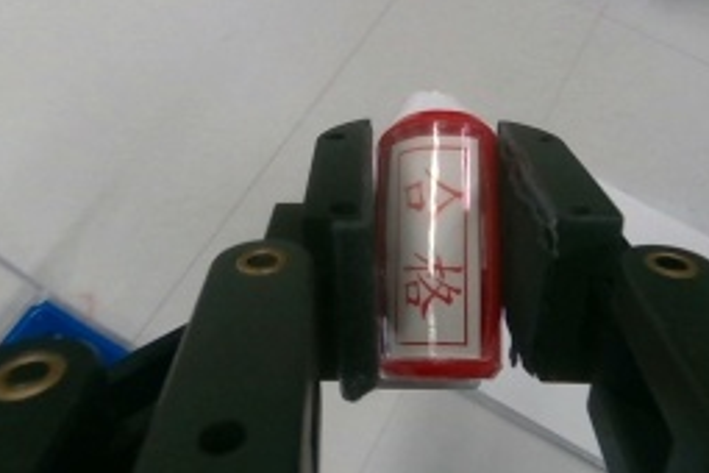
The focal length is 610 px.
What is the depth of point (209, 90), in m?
0.26
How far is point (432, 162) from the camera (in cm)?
10.6
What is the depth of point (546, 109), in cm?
27.4
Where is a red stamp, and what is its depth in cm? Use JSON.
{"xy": [437, 262], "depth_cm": 10.2}
